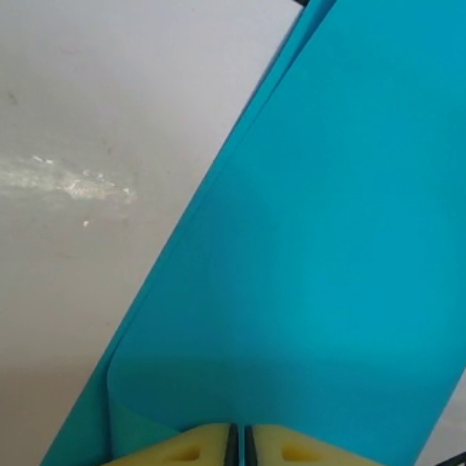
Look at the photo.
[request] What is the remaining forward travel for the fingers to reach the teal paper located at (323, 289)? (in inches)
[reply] Approximately 0.9 inches.
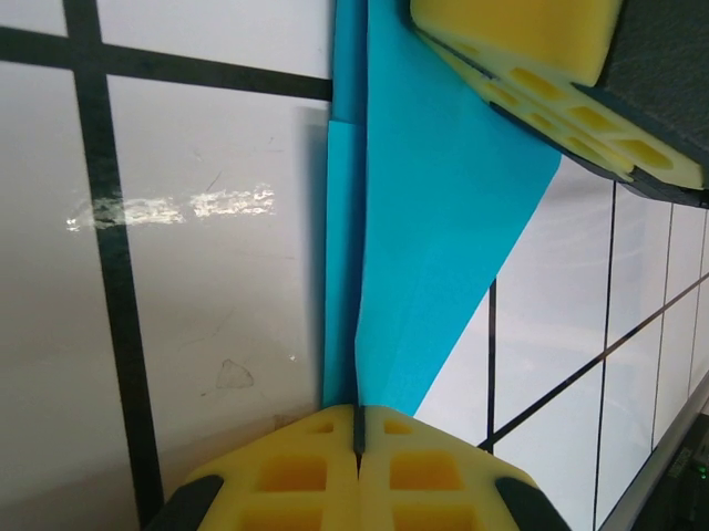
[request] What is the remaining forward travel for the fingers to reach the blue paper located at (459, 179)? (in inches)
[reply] Approximately 1.6 inches.
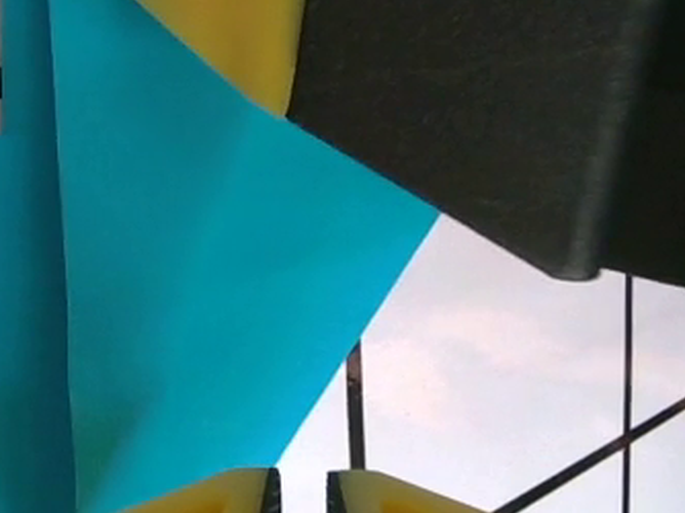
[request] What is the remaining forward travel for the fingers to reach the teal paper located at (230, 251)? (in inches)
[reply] Approximately 1.7 inches.
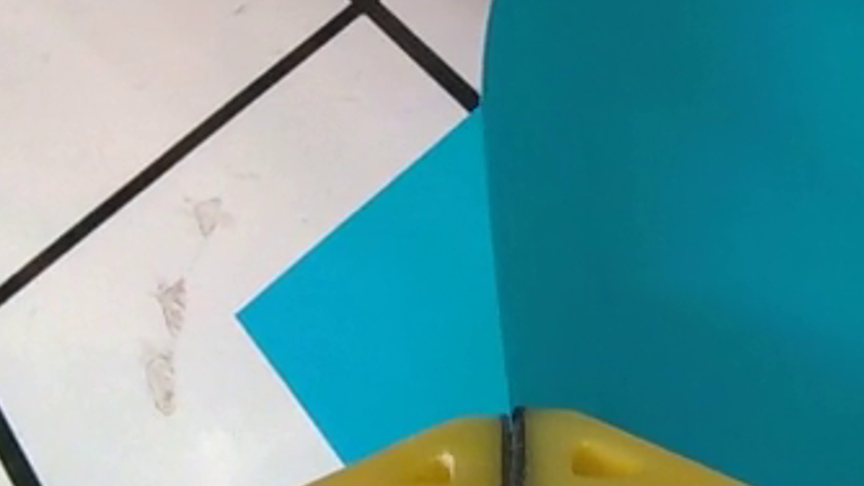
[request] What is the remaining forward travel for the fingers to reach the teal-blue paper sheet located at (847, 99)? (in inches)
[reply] Approximately 2.4 inches.
